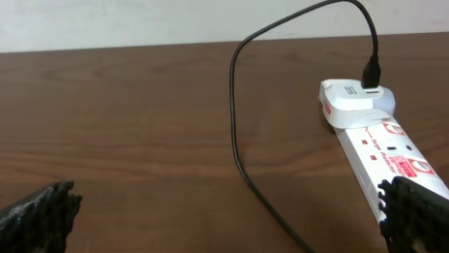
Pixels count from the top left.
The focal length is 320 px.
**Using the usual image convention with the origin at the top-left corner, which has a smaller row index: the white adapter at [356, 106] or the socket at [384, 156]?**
The white adapter.

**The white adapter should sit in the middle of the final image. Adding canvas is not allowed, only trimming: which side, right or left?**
Left.

